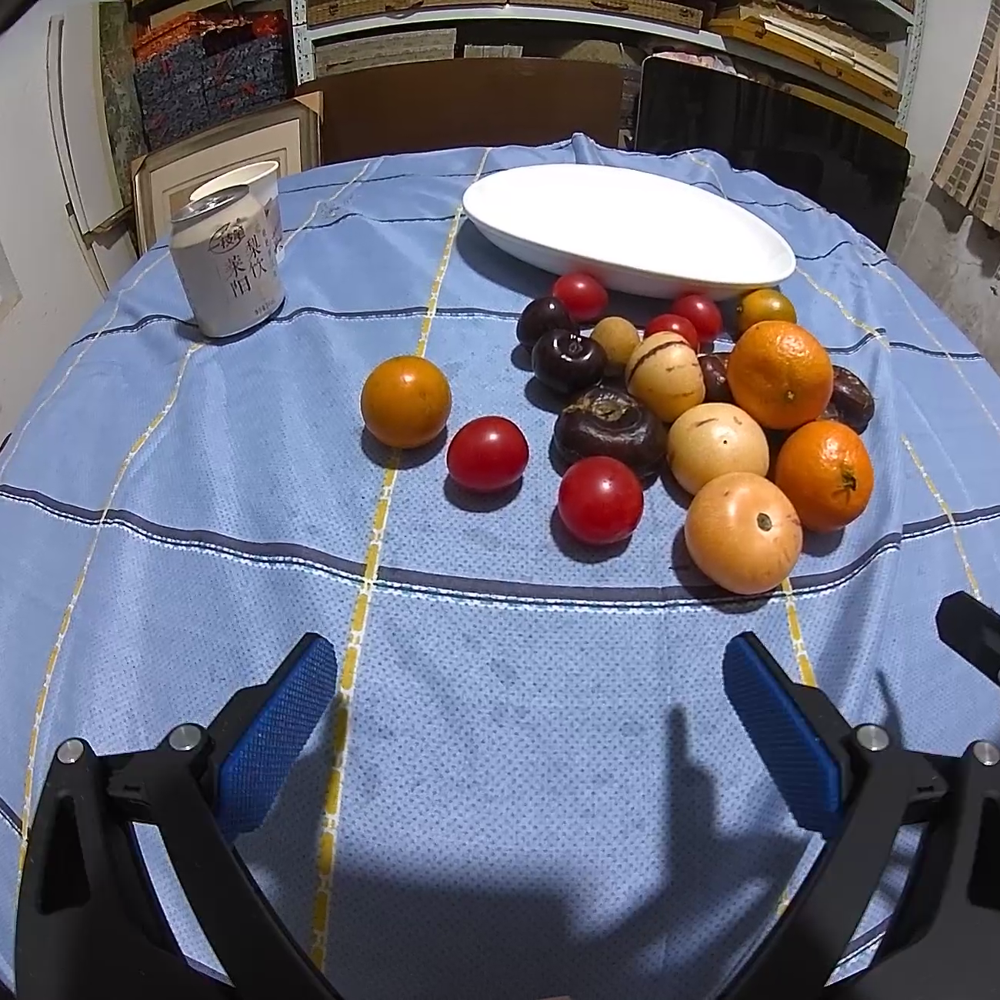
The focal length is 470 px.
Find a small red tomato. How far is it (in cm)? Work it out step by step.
Position in the image: (601, 491)
Edge pixels: (600, 456), (600, 545)
Apparent size = 545 − 456 = 89 px
Actual size ≈ 3.0 cm
Depth = focal length × actual size ÷ apparent size = 470 × 3.0 ÷ 89 = 15.8 cm
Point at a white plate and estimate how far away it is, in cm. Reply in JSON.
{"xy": [648, 234], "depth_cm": 33.4}
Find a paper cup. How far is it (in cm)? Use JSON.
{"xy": [259, 175], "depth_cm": 24.7}
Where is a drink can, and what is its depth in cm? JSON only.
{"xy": [221, 245], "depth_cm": 19.5}
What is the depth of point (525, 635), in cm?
15.1
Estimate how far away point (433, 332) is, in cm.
24.4
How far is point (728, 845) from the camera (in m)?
0.108
